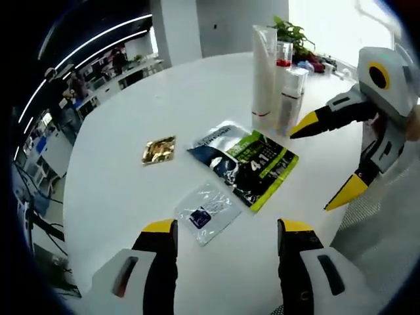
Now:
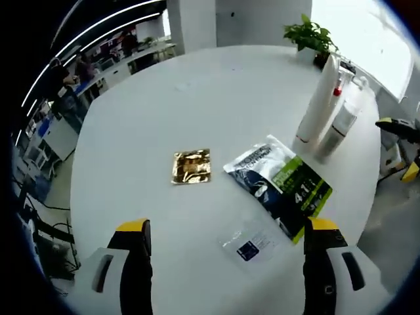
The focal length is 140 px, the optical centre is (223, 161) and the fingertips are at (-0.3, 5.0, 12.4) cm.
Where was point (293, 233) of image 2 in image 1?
[252, 201]
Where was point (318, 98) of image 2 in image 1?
[258, 69]
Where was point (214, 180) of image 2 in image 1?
[177, 157]
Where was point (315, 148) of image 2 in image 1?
[275, 122]
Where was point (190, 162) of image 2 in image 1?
[158, 147]
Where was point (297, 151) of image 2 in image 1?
[256, 127]
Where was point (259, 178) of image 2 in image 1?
[215, 152]
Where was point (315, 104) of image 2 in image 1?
[258, 77]
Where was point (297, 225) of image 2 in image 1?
[257, 193]
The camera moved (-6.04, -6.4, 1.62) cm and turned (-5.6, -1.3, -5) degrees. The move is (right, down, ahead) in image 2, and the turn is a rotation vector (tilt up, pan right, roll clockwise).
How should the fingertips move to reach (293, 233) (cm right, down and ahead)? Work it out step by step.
In image 1: (252, 201)
Lens distortion: too large to triangulate
Depth ≈ 15.7 cm
Right of the camera ≈ 9.7 cm
Down from the camera ≈ 10.0 cm
Offset = (right, down, depth) - fingertips = (9.7, 10.0, 15.7) - (-0.3, 5.0, 12.4) = (10.0, 5.0, 3.3) cm
Would closing now pinch that exact spot? no
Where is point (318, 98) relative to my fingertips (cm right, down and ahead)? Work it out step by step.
In image 1: (258, 69)
Lens distortion: too large to triangulate
Depth ≈ 13.7 cm
Right of the camera ≈ 12.4 cm
Down from the camera ≈ -8.3 cm
Offset = (right, down, depth) - fingertips = (12.4, -8.3, 13.7) - (-0.3, 5.0, 12.4) = (12.7, -13.3, 1.3) cm
Would closing now pinch that exact spot? no
